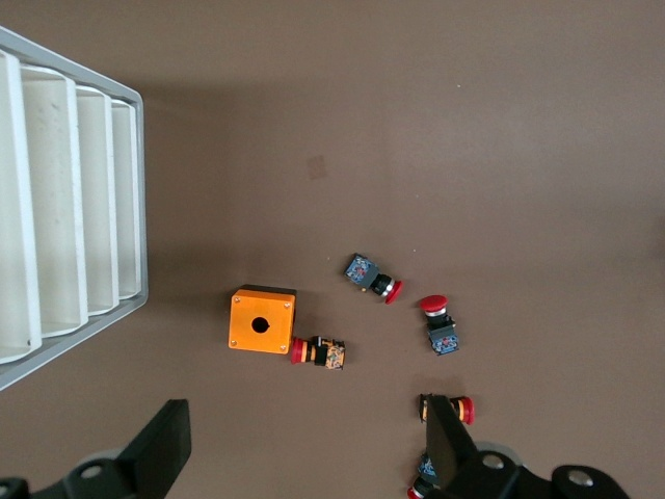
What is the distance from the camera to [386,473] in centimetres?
61.9

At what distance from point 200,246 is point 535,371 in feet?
1.71

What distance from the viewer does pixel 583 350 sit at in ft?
1.92

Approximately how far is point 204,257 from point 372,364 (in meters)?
0.29

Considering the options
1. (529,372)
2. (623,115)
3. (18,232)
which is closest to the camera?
(18,232)

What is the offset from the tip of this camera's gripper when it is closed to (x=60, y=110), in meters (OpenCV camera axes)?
(-0.256, -0.201, 0.222)

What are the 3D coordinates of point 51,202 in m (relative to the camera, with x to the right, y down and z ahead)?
(-0.283, -0.051, 0.397)

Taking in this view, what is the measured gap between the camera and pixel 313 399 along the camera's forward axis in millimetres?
599

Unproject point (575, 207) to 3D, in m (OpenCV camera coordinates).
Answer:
(0.330, -0.064, 0.552)

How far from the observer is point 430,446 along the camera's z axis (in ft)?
0.46

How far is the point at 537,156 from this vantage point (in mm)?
540

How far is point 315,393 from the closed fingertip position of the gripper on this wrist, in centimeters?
45.7

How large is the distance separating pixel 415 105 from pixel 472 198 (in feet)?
0.48

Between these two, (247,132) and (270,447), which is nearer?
(247,132)

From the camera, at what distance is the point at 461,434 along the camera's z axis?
0.395 ft

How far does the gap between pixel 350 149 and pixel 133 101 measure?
28.5 cm

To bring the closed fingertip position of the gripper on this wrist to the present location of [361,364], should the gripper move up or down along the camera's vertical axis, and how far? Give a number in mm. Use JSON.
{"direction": "down", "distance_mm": 99}

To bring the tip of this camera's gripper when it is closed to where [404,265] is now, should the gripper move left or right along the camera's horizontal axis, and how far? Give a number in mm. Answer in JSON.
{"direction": "right", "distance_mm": 107}

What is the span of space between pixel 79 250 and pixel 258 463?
0.41 meters

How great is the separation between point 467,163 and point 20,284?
0.51 metres

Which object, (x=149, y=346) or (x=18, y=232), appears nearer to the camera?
(x=18, y=232)

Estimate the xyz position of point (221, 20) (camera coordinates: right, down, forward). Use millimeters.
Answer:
(-146, -300, 513)

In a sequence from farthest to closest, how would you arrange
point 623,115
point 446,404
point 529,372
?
point 529,372 > point 623,115 > point 446,404

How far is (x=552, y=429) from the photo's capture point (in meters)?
0.61

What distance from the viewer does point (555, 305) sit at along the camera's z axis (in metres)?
0.57

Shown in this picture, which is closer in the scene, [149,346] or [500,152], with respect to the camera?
[500,152]

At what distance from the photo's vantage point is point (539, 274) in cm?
56.7
